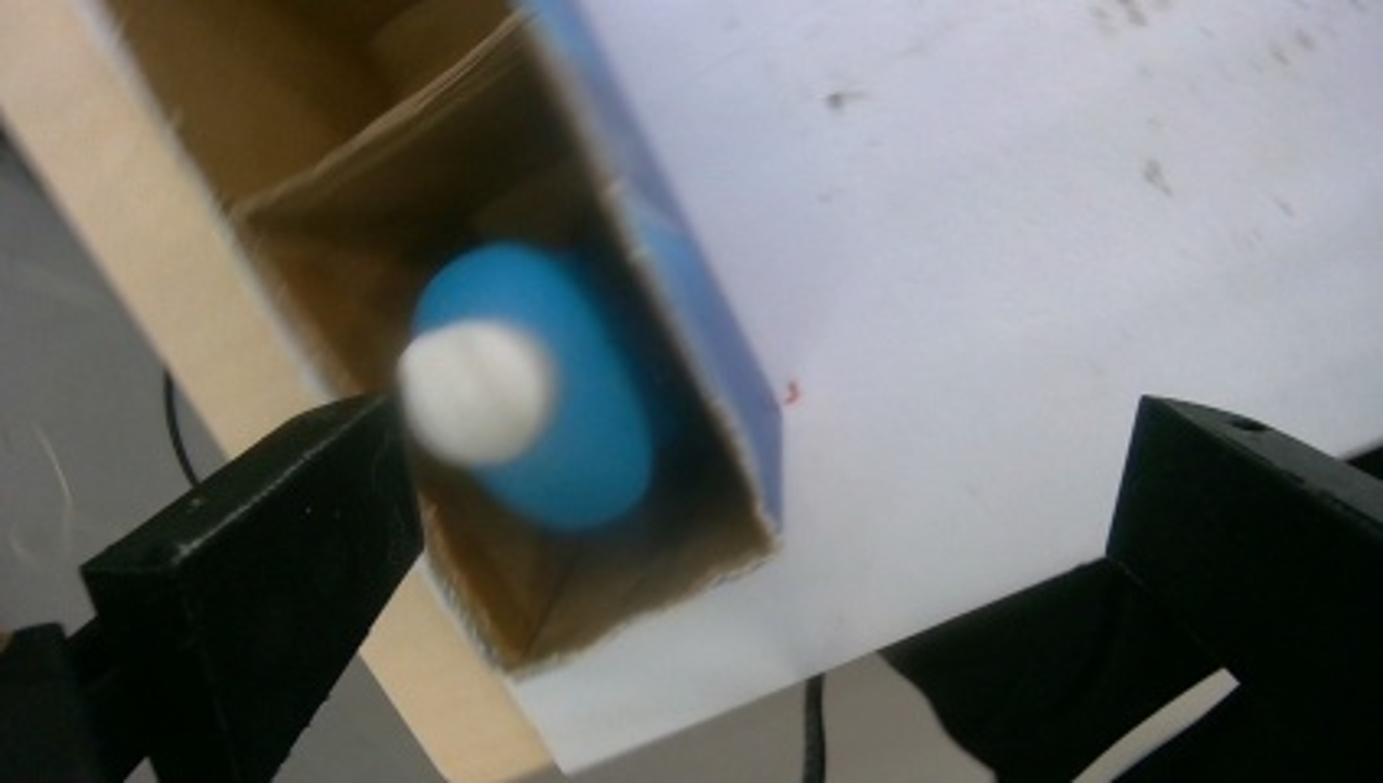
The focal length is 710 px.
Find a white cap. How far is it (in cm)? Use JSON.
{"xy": [477, 370], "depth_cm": 15.4}
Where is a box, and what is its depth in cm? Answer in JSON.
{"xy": [406, 128], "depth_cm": 18.8}
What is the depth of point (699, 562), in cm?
21.0
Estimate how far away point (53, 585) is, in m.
1.210
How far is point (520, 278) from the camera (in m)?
0.182
